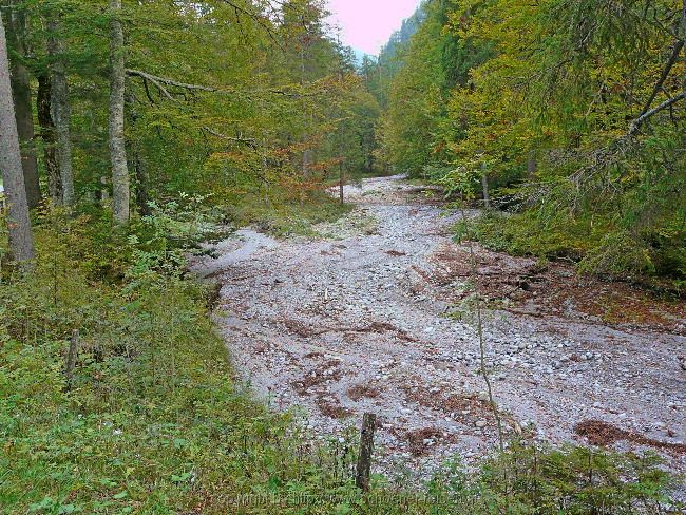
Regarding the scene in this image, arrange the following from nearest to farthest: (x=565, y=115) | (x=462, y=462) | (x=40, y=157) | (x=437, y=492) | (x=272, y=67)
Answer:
(x=437, y=492) → (x=462, y=462) → (x=565, y=115) → (x=40, y=157) → (x=272, y=67)

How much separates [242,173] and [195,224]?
4.78 m

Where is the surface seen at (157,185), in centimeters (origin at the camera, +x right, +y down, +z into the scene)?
(-507, -198, 1305)

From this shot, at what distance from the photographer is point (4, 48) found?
825cm

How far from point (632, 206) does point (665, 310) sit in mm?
6502

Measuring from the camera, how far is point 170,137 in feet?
39.9

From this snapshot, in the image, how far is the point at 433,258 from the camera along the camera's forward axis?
53.5 feet

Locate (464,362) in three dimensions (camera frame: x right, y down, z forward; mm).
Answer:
(2380, 2050, 9305)

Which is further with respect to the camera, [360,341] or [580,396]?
[360,341]

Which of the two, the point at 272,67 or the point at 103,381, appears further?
the point at 272,67

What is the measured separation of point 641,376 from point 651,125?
4.70 m

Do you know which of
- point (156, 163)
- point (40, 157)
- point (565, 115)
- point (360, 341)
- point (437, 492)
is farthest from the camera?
point (40, 157)

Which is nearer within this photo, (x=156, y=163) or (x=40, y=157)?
(x=156, y=163)

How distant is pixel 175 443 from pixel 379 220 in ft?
69.0

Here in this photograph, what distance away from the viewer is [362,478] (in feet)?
14.0

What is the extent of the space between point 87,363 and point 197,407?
5.96 ft

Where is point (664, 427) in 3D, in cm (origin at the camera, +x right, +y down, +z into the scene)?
(457, 242, 677)

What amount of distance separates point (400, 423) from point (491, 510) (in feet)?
10.7

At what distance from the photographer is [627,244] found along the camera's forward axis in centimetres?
655

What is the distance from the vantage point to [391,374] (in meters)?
8.86

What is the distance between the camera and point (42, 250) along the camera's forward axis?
888cm

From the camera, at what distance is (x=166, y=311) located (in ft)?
22.2

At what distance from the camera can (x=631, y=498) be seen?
4.64m
